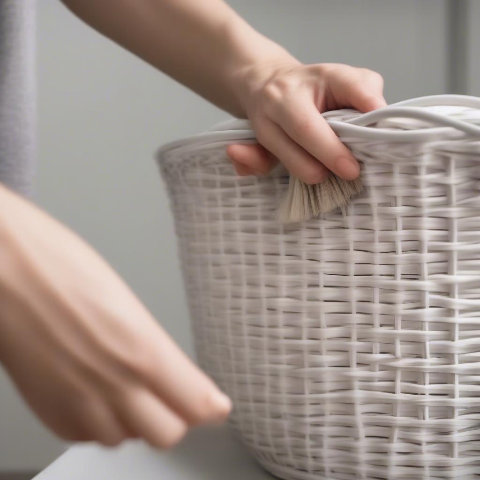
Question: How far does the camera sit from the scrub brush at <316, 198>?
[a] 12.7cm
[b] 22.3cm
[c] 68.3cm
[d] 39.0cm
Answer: [c] 68.3cm

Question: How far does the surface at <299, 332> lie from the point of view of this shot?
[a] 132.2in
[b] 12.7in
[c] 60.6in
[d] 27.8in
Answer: [d] 27.8in

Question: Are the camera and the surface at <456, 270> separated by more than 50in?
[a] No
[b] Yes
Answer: [a] No

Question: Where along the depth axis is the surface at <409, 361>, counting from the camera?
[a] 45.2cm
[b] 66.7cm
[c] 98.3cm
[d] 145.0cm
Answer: [b] 66.7cm

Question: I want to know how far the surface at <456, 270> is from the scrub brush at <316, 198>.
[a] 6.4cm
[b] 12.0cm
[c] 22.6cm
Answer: [b] 12.0cm

